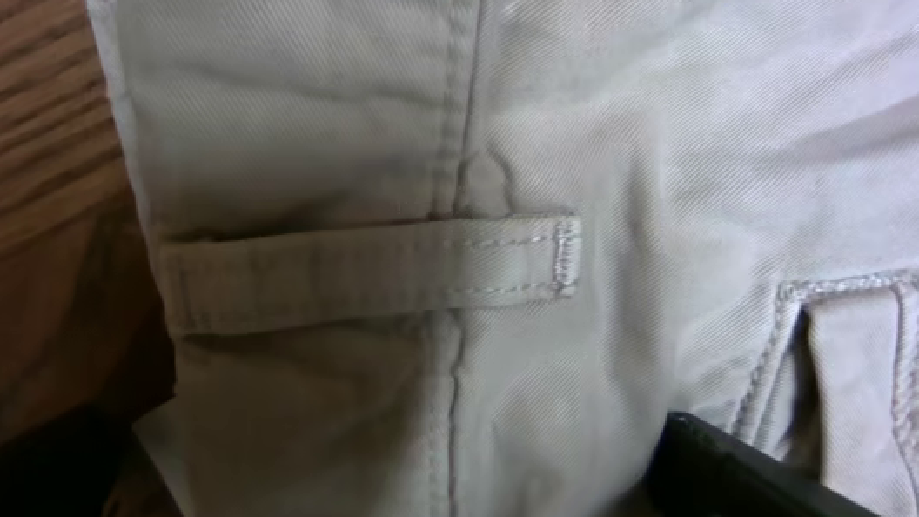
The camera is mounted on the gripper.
Operator: Q: in the tool frame, how should the end effector translate to align with the cloth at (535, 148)? Measure in inches.
Robot: right: 1.0, up: 1.7
Operator: Forward gap along the approach axis between gripper tips and the cloth? Measure in inches. Leave out the unit.
Robot: 0.8
